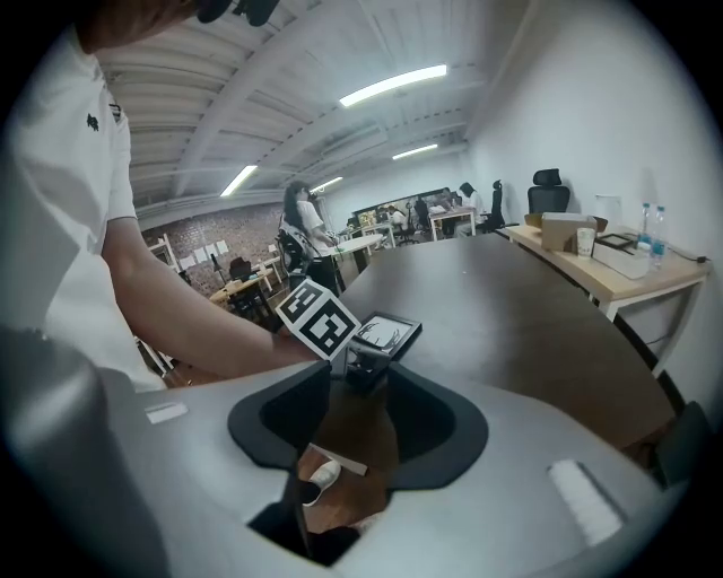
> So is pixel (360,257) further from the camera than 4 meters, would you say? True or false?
false
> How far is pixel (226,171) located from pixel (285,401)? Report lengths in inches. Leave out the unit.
153.1
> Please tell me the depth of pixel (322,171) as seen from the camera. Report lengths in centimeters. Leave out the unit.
395.0
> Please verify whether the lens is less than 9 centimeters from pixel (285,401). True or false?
true
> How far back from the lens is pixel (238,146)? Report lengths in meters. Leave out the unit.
1.890
